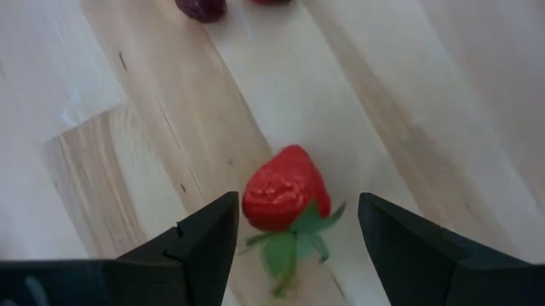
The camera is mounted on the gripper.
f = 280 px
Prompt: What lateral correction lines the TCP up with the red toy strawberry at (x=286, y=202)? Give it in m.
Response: Left by 0.006 m

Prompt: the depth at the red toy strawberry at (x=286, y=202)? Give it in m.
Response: 0.103 m

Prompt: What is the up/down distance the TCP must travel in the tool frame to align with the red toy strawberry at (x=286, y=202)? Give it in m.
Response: Up by 0.004 m

